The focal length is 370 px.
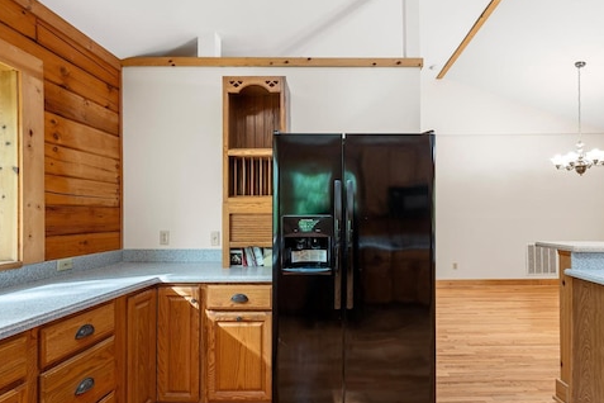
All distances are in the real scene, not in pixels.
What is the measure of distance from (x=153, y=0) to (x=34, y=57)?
80 centimetres

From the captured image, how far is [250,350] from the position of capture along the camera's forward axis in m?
2.23

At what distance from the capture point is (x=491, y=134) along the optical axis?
20.3ft

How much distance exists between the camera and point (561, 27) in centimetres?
392

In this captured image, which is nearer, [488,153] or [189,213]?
[189,213]

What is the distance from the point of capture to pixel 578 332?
2146 millimetres

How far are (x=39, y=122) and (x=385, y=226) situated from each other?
6.83 ft

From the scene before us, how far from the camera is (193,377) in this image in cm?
227

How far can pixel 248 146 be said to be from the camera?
9.53 feet

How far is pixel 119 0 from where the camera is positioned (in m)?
2.52

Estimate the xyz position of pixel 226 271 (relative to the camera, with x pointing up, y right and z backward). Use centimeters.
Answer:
(-46, -48, -246)

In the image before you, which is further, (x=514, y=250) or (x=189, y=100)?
(x=514, y=250)

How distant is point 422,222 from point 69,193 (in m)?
2.23

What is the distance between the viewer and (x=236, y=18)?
9.44ft

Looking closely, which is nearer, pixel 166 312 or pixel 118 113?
pixel 166 312

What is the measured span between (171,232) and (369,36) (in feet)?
7.60

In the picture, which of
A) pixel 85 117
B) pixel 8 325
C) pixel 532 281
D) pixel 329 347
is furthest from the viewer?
pixel 532 281

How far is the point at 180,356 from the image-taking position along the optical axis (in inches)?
89.6

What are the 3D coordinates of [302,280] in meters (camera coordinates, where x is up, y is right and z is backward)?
(-0.44, 0.01, -2.02)

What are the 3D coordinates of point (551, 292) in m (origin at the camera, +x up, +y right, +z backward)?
(-1.44, 3.97, -5.47)

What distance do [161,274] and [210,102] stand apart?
4.57 ft

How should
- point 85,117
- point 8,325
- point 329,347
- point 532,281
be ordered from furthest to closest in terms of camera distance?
point 532,281, point 85,117, point 329,347, point 8,325

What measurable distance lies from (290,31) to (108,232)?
6.86 feet
